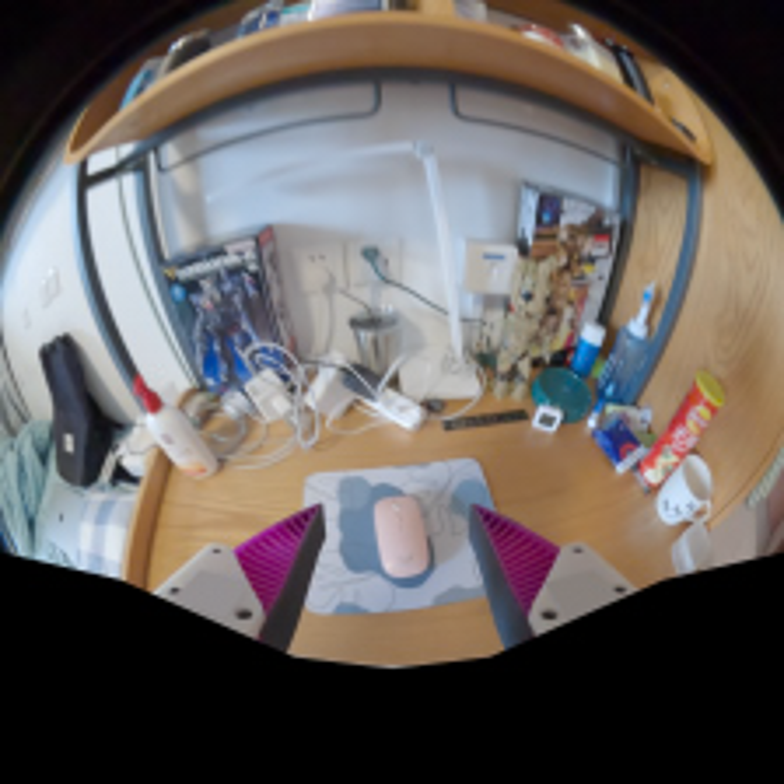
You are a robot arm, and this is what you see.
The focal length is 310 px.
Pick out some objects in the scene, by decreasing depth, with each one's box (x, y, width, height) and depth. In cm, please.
1. white desk lamp: [206, 140, 274, 259]; 56.7 cm
2. teal bowl: [532, 368, 60, 56]; 51.8 cm
3. white power strip: [364, 388, 63, 42]; 48.1 cm
4. robot model box: [164, 228, 134, 168]; 42.7 cm
5. blue snack bag: [592, 416, 56, 56]; 42.1 cm
6. white bottle: [133, 374, 84, 106]; 34.9 cm
7. pink computer mouse: [374, 497, 56, 81]; 32.8 cm
8. grey mouse pad: [304, 458, 190, 158]; 32.6 cm

